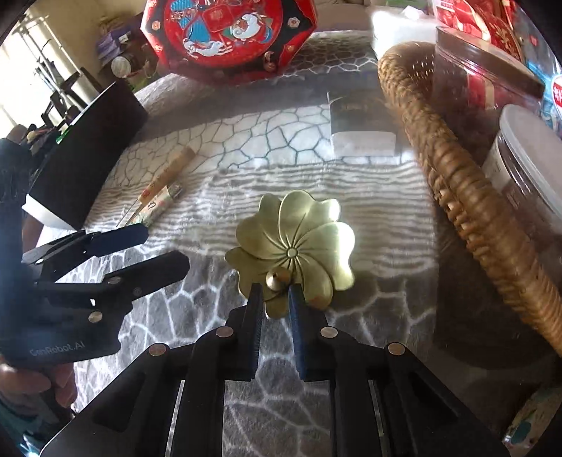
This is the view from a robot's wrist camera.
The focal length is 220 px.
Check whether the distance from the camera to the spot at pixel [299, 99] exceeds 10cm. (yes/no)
yes
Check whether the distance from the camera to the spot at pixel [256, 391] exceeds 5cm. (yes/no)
yes
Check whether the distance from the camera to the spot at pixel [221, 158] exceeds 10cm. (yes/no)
yes
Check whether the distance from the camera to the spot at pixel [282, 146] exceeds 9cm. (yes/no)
yes
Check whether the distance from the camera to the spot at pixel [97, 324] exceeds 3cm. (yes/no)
yes
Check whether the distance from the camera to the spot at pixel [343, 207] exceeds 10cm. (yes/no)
yes
